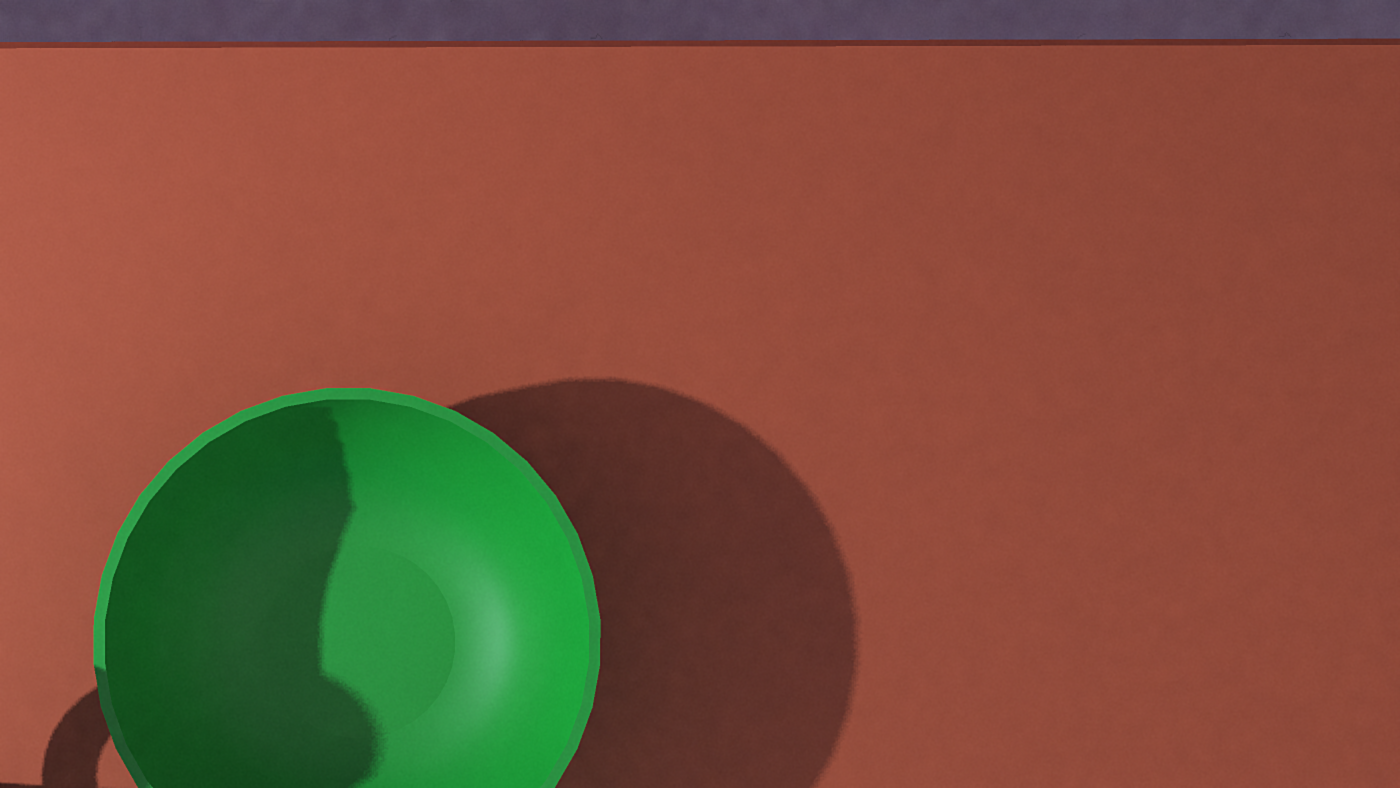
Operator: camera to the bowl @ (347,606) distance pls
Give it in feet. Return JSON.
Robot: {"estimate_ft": 4.4}
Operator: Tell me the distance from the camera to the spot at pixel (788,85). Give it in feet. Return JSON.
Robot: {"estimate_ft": 4.5}
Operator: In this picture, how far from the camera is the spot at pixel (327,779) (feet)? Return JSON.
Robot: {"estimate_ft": 4.4}
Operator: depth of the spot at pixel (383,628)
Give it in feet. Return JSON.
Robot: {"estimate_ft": 4.4}
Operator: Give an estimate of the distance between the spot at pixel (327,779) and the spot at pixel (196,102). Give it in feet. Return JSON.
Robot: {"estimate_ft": 0.6}
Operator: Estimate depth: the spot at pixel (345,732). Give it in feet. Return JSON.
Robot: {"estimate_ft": 4.4}
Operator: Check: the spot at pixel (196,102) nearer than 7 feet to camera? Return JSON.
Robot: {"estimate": true}
